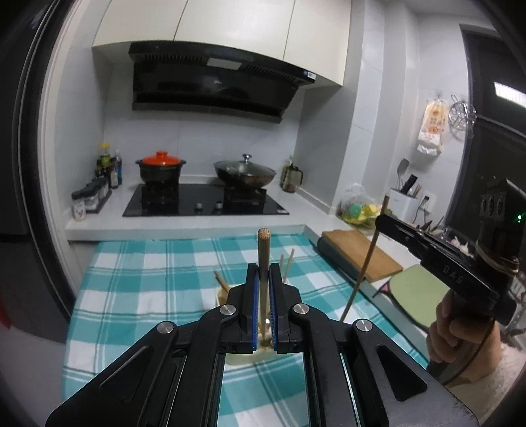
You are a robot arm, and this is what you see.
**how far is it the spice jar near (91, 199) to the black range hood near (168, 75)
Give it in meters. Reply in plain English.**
The Euclidean distance from the spice jar near (91, 199) to the black range hood near (168, 75) measures 0.653m.

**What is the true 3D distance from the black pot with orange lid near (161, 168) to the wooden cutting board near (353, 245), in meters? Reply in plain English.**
The 3D distance between the black pot with orange lid near (161, 168) and the wooden cutting board near (353, 245) comes to 0.845m.

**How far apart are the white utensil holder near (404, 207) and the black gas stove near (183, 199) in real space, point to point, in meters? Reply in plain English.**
The real-world distance between the white utensil holder near (404, 207) and the black gas stove near (183, 199) is approximately 1.064m.

